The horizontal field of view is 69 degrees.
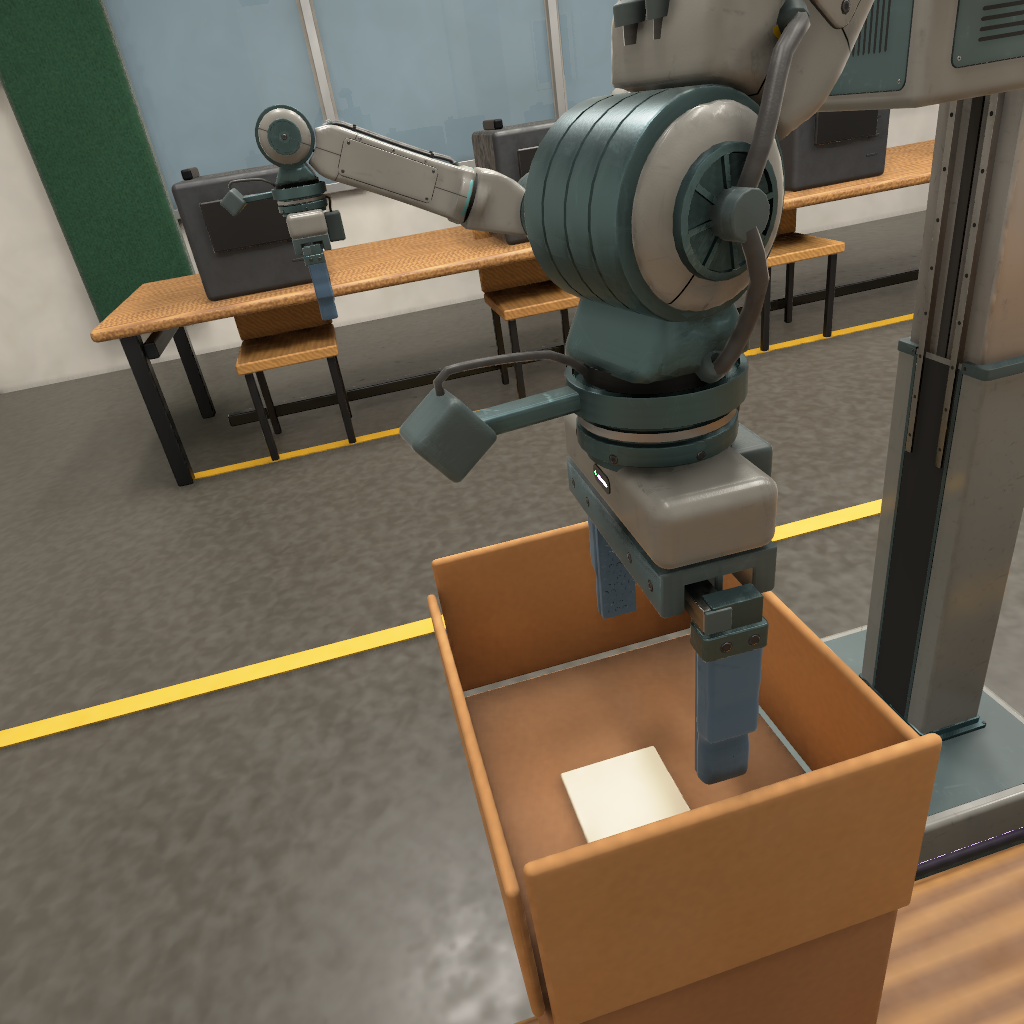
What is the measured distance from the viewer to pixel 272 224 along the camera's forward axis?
2982 mm

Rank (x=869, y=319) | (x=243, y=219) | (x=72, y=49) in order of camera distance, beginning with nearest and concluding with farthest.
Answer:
(x=243, y=219), (x=869, y=319), (x=72, y=49)

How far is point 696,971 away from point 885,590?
3.499ft

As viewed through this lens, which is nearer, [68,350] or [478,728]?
[478,728]

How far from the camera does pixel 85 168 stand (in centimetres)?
461.8

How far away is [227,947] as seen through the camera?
54.22 inches

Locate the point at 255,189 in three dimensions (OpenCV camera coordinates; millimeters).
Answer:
(-1020, -1282, 2933)

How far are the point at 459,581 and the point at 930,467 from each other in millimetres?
881

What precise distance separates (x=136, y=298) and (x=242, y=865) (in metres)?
2.848

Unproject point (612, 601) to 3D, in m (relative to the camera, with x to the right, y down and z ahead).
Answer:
(0.056, 0.049, 0.408)

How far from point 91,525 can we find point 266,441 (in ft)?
2.605

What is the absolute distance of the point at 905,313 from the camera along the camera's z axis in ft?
13.223

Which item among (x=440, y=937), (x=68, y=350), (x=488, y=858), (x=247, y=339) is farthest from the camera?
(x=68, y=350)

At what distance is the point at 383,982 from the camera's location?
1282 millimetres

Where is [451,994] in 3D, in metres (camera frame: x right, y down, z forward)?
(-0.102, 0.817, 1.248)

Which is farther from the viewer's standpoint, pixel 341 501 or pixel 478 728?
pixel 341 501

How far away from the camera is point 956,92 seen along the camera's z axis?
2.281 feet

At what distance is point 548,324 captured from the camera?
15.861 ft

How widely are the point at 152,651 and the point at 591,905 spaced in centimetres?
226.8

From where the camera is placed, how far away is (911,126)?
5.995m

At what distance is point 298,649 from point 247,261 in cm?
175.3

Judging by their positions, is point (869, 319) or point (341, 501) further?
point (869, 319)

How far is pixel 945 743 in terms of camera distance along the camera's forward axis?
1.240 meters
